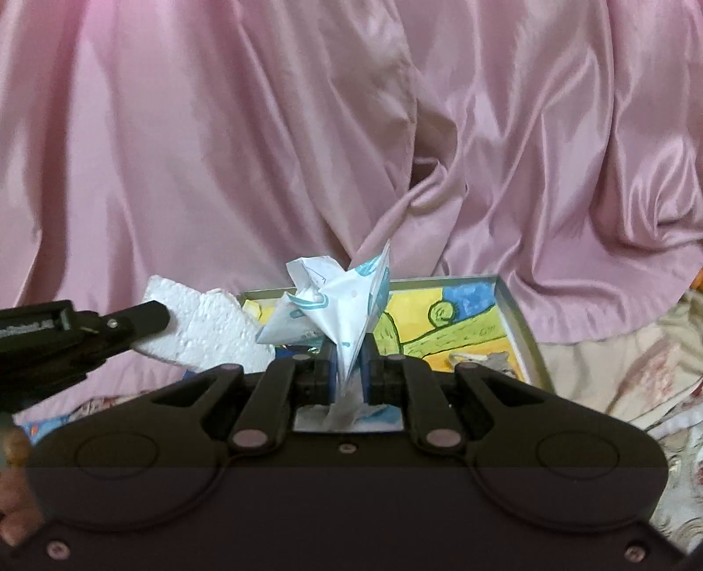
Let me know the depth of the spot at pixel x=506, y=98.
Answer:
~36.8 cm
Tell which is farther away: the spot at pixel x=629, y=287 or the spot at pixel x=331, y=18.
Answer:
the spot at pixel x=629, y=287
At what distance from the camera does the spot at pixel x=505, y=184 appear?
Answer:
~40.9 cm
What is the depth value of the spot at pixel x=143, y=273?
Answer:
~38.6 cm
